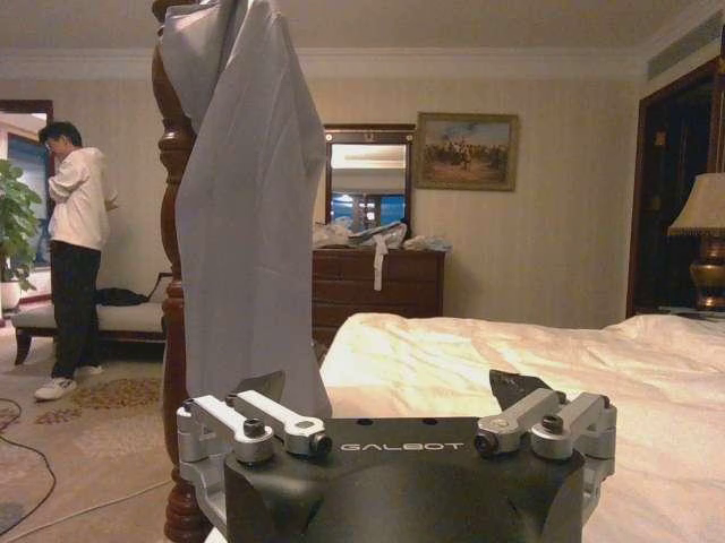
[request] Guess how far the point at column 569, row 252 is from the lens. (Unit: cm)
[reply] 375 cm or so.
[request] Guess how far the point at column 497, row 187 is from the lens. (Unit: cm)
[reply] 373 cm or so.
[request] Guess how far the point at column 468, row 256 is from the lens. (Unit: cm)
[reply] 379 cm or so.
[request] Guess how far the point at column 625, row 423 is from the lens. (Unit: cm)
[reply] 79 cm or so.
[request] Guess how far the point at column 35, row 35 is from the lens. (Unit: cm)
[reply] 352 cm or so.
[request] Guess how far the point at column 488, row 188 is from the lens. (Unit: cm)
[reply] 373 cm or so.
